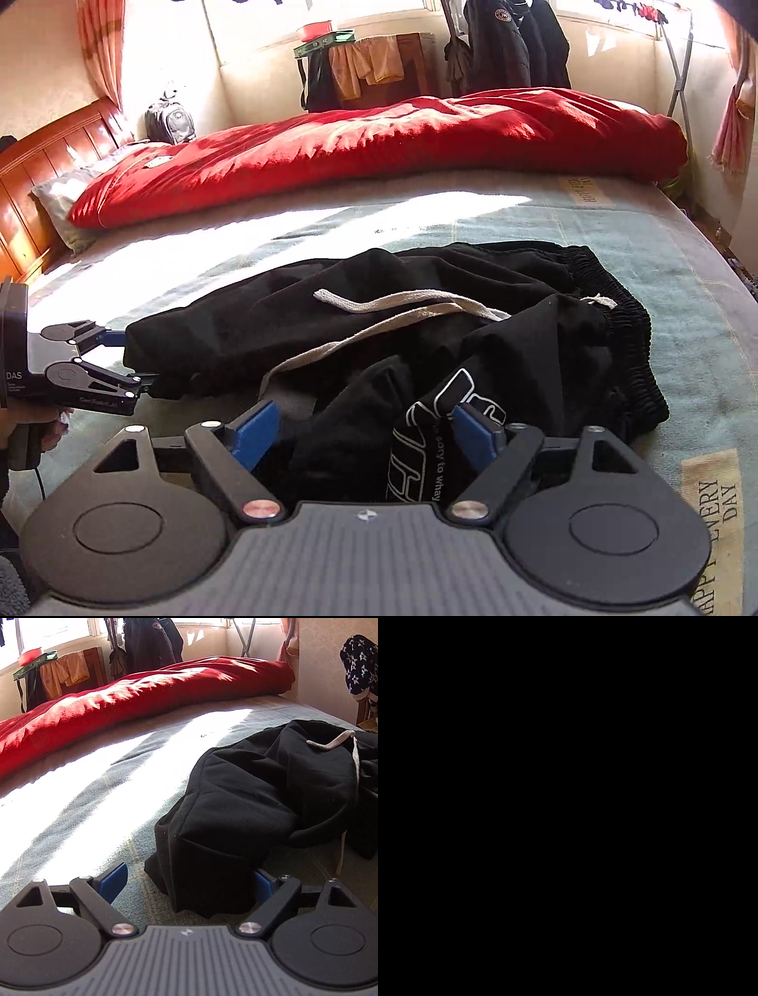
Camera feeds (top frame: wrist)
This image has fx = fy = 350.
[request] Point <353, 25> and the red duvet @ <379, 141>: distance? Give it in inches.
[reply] Close to 75in.
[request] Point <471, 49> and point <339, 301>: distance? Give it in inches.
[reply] Close to 66in.
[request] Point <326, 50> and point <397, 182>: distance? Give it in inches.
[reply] Close to 54in.
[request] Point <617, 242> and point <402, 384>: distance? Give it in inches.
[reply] Close to 16in.
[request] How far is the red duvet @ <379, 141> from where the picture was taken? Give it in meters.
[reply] It's roughly 0.62m from the lens.
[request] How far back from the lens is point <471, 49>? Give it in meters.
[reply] That's 1.23m.
